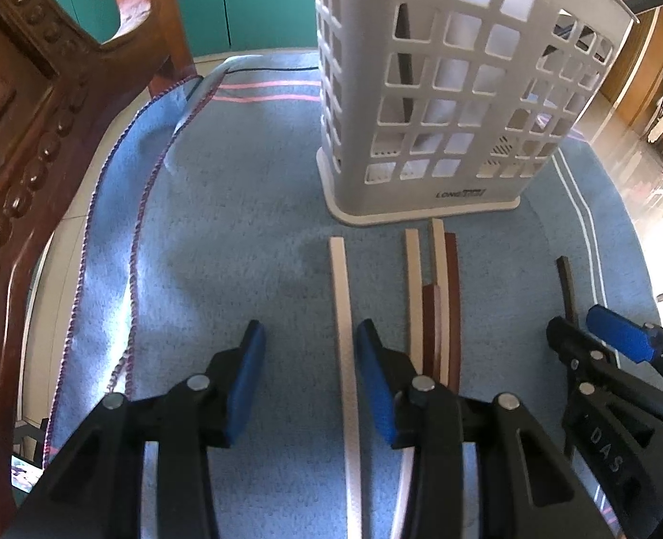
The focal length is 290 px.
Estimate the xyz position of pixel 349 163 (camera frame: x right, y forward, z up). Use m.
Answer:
(0.008, 0.119, 0.045)

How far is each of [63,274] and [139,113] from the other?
2.675ft

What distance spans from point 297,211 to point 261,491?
0.449ft

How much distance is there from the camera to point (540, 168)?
0.443ft

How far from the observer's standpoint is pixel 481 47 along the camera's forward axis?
6.6cm

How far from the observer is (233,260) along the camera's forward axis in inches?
5.27

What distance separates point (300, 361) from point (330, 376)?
14 mm

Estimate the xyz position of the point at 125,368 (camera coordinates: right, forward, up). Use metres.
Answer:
(-0.089, 0.100, -0.045)

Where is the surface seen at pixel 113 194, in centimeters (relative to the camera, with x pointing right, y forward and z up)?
(-13.2, 13.8, 4.5)

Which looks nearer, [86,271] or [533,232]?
[86,271]

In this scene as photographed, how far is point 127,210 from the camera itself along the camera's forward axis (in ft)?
0.46

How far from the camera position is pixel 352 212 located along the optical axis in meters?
0.15

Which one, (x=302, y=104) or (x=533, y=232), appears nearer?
(x=533, y=232)

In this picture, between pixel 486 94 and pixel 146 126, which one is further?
pixel 146 126

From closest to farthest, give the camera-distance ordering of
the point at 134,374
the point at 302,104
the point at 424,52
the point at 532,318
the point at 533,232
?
the point at 424,52 → the point at 134,374 → the point at 532,318 → the point at 533,232 → the point at 302,104

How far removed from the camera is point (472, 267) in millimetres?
147

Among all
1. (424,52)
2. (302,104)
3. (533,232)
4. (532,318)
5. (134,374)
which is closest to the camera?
(424,52)

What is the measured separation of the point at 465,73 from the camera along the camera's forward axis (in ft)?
0.25

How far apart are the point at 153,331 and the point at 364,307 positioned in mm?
98

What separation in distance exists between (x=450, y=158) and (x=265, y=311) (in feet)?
0.36

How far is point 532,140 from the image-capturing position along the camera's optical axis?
0.362 ft

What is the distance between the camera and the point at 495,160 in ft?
0.41

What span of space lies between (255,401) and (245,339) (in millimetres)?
30
